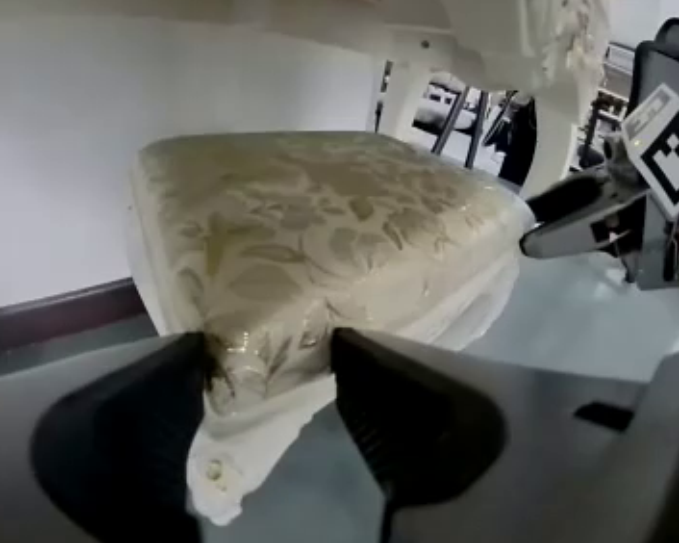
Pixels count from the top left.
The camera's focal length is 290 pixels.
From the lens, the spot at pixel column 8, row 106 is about 159 mm away.
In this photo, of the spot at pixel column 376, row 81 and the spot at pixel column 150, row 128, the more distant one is the spot at pixel column 376, row 81.
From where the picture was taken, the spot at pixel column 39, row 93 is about 179 mm away.
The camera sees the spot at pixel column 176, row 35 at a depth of 254 mm.
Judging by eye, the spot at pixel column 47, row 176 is 244 mm from the camera.
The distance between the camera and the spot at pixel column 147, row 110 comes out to 297 mm.
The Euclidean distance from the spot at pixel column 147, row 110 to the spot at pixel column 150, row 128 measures 27 mm.
